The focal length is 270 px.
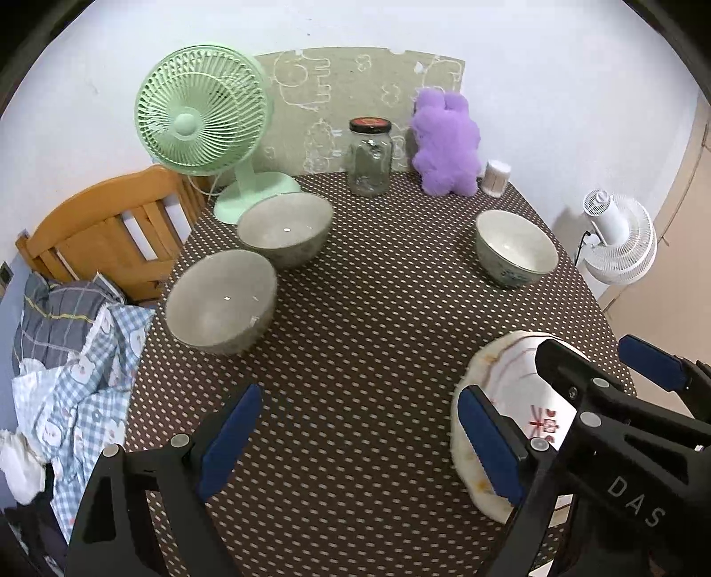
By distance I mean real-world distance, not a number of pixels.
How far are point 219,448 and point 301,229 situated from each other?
0.33m

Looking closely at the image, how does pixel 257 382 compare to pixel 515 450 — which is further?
pixel 257 382

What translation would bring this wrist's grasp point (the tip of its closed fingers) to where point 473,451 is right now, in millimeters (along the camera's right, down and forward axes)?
(94, 81, 56)

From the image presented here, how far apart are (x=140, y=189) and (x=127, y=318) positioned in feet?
1.23

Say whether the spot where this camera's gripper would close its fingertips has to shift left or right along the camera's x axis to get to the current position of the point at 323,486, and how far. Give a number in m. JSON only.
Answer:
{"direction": "left", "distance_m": 0.031}

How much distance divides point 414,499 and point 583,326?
341mm

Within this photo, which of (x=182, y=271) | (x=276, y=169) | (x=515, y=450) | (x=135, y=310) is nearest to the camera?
(x=515, y=450)

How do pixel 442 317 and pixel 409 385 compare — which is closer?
pixel 409 385

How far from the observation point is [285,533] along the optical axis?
0.578 ft

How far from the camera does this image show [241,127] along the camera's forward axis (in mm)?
268

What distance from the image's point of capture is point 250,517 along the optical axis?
0.18 meters

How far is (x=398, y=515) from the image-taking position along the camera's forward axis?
19.0 centimetres

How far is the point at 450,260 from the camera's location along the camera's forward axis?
1.230 feet

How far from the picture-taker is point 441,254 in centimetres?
38.3

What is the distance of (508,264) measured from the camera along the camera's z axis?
0.916ft

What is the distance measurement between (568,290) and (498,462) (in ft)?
1.36

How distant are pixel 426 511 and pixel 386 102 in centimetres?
63.2

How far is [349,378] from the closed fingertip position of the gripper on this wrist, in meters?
0.15

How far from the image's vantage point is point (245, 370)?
27.3 cm

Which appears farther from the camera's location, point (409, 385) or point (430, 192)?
point (430, 192)

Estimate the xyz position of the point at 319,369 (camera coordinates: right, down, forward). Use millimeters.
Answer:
(-40, 63, 276)

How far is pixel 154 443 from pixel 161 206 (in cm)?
56.3

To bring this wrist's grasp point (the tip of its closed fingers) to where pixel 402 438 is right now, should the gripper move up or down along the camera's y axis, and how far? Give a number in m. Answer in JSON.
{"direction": "down", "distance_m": 0.087}

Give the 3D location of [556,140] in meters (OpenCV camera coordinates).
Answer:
(0.509, -0.431, 0.459)

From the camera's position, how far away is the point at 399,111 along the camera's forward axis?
440 mm

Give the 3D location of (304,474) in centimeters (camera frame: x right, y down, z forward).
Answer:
(-4.9, 15.1, 21.3)

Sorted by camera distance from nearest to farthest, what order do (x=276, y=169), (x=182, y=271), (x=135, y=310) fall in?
(x=182, y=271), (x=276, y=169), (x=135, y=310)
